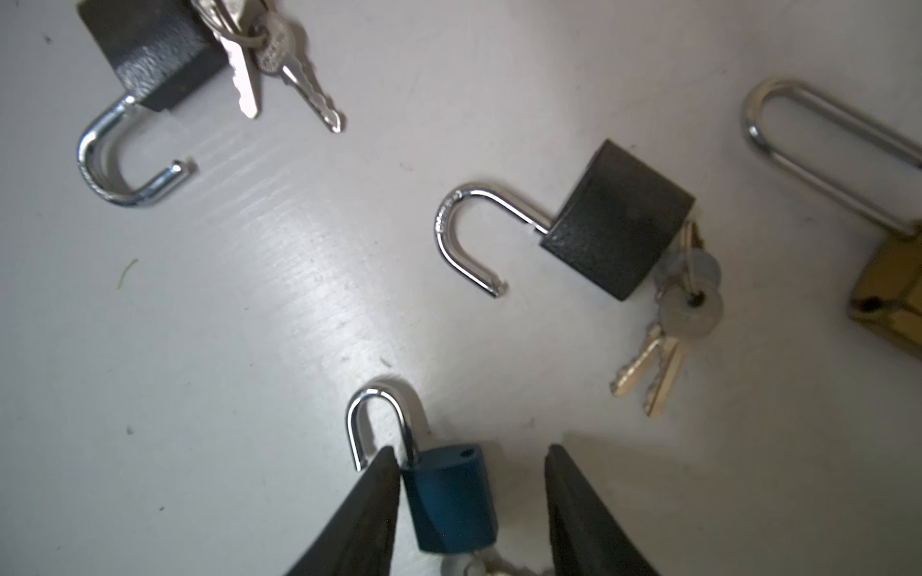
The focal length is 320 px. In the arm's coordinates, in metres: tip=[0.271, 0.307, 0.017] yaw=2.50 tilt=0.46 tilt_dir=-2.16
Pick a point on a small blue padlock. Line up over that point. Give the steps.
Small blue padlock: at (446, 483)
Going straight down, the gripper lands at: (469, 464)
Error right in the image ≈ -0.006 m
Error up in the image ≈ -0.004 m
Image right, in the arm's axes = (cos(yaw), sin(yaw)) = (cos(2.50), sin(2.50)) = (-0.801, 0.598)
Image up, in the arm's axes = (-sin(yaw), cos(yaw)) = (-0.598, -0.801)
Move = error right · image right + error up · image up = -0.006 · (-0.801, 0.598) + (-0.004) · (-0.598, -0.801) = (0.007, 0.000) m
Target = tip + move = (0.271, 0.307) + (0.007, 0.000) = (0.278, 0.307) m
Length of the move = √(0.007² + 0.000²) = 0.007 m
Lined up before moving (within 0.02 m)? 0.007 < 0.02, so yes
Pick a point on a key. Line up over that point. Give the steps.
Key: at (276, 58)
Going straight down, the gripper lands at: (469, 464)
Error right in the image ≈ -0.058 m
Error up in the image ≈ 0.115 m
Image right, in the arm's axes = (cos(yaw), sin(yaw)) = (cos(2.50), sin(2.50)) = (-0.801, 0.598)
Image up, in the arm's axes = (-sin(yaw), cos(yaw)) = (-0.598, -0.801)
Move = error right · image right + error up · image up = -0.058 · (-0.801, 0.598) + 0.115 · (-0.598, -0.801) = (-0.022, -0.127) m
Target = tip + move = (0.271, 0.307) + (-0.022, -0.127) = (0.249, 0.180) m
Length of the move = √((-0.022)² + (-0.127)²) = 0.129 m
Lined up before moving (within 0.02 m)? 0.129 ≥ 0.02, so no
